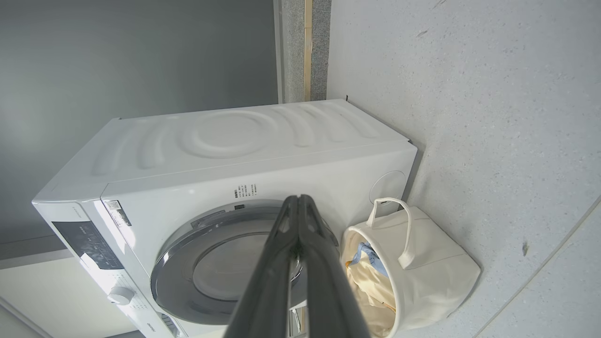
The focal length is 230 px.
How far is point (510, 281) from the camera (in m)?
0.399
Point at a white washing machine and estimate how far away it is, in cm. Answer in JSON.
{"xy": [159, 204], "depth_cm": 46.1}
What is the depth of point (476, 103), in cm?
42.5
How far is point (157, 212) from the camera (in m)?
0.468
